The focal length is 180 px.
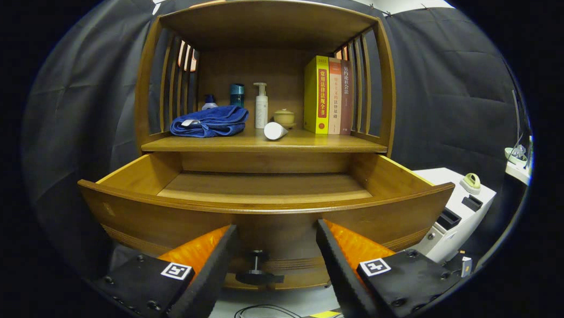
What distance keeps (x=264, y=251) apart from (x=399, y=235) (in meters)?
0.170

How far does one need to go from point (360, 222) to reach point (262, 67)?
0.642 metres

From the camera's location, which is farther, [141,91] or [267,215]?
[141,91]

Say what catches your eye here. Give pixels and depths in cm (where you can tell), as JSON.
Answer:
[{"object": "small blue-capped bottle", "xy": [208, 101], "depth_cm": 57.4}, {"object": "white machine", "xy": [457, 209]}, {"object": "countertop", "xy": [249, 143], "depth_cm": 34.4}, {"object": "teal cup", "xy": [237, 93], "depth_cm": 57.4}, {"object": "white pump bottle", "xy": [262, 104], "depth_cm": 58.7}, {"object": "dark drawer knob", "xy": [256, 260]}]

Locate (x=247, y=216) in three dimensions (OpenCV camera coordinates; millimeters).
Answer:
(-28, 54, 137)

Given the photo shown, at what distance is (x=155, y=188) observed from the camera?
326mm

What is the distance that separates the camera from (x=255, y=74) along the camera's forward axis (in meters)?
0.581

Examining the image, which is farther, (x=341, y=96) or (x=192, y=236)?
(x=341, y=96)

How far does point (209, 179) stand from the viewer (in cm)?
44.2

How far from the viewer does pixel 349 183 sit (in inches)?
17.41

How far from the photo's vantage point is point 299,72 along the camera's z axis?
0.589 meters

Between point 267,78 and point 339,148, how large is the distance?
43.6cm

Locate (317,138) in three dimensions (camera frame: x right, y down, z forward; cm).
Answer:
(8.6, -5.6, 41.8)

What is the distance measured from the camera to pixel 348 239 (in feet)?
0.360

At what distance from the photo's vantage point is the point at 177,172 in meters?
0.443

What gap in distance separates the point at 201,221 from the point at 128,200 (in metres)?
0.090

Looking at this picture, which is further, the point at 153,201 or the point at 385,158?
the point at 385,158

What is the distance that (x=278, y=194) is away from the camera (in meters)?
0.389
